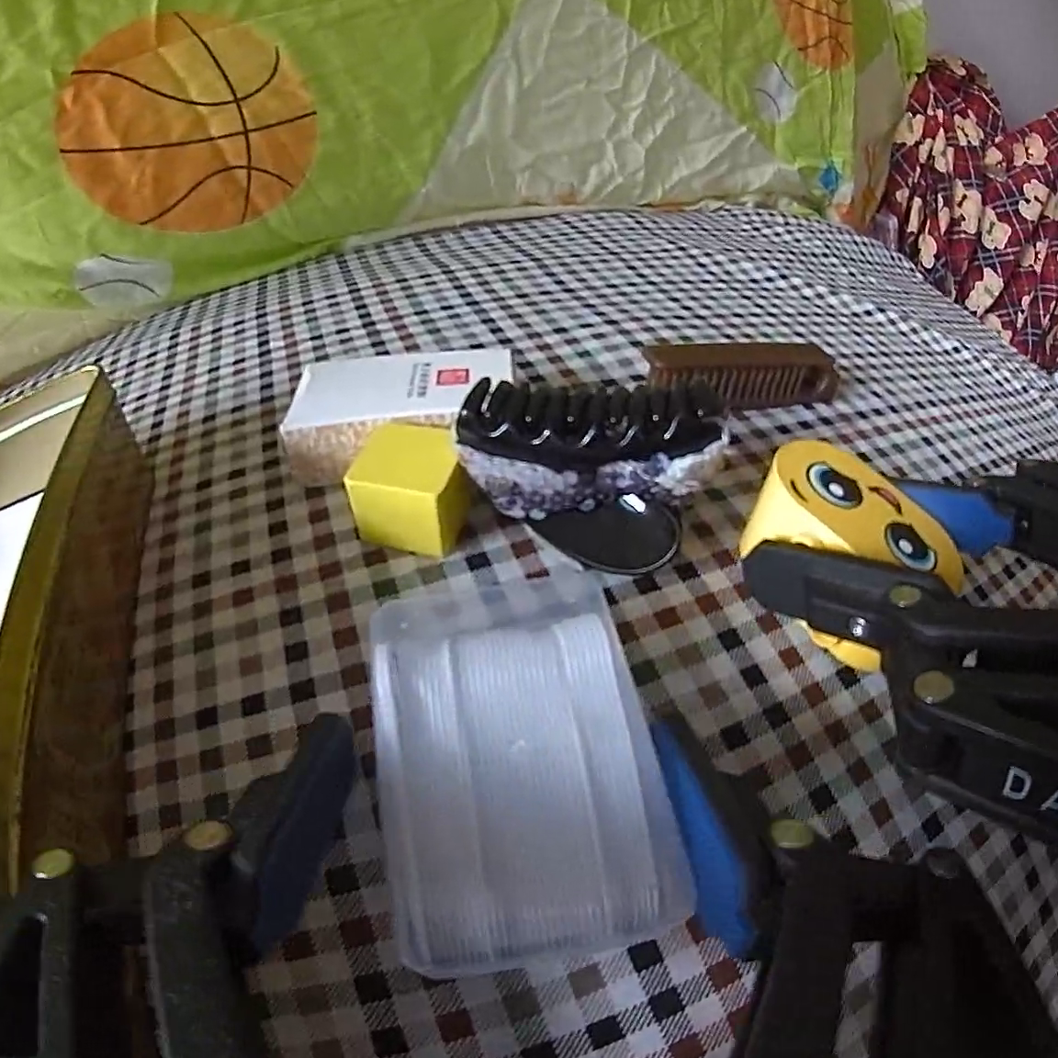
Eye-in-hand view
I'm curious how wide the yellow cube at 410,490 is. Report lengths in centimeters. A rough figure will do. 4 cm
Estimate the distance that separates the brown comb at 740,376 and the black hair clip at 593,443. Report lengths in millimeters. 103 mm
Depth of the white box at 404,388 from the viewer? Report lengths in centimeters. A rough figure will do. 17 cm
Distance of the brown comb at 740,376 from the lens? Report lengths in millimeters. 191 mm
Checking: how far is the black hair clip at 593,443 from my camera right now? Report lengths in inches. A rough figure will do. 5 in
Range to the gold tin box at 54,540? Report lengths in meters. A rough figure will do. 0.11 m
